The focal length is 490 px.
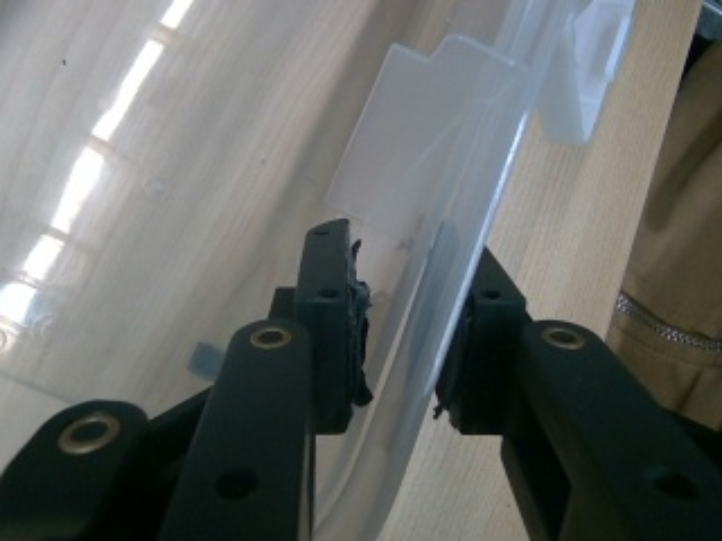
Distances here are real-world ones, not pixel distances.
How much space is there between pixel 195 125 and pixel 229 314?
6.7cm

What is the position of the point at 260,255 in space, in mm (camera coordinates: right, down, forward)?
(-34, -5, 165)

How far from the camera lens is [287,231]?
0.553 ft

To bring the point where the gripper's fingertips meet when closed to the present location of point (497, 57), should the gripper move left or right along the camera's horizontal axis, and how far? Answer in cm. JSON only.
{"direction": "right", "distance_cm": 1.7}

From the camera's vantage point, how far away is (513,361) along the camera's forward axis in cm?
7.3

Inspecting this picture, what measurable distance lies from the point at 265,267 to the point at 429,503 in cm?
9.7

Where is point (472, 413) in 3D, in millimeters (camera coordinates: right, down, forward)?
(17, 22, 77)

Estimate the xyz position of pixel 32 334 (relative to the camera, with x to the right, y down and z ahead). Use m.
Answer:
(-0.101, 0.020, 0.148)

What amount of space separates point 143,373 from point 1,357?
0.042 metres

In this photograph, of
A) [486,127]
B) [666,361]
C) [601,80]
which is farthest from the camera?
[666,361]

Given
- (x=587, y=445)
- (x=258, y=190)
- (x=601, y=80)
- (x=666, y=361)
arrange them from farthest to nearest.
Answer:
(x=666, y=361), (x=258, y=190), (x=601, y=80), (x=587, y=445)

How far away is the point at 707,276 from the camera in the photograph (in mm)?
225

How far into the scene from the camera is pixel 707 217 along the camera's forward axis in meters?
0.231

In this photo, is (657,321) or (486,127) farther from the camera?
(657,321)

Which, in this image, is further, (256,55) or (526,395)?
(256,55)

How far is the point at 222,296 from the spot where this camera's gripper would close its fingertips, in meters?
0.073

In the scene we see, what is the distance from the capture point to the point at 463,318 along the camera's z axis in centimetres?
7.4

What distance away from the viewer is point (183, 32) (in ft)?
0.564

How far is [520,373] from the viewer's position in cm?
6.7

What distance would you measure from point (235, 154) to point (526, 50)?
0.116 metres

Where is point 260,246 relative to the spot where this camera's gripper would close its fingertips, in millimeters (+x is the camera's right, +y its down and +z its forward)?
(-37, -3, 58)

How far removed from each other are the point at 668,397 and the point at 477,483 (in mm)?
102

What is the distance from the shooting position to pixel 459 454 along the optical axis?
168 mm

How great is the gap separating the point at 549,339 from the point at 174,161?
14.1cm

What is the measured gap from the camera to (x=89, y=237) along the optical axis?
0.156 metres

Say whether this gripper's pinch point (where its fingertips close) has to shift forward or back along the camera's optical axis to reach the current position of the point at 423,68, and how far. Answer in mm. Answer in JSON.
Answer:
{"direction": "back", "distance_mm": 29}

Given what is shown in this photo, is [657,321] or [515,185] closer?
[515,185]
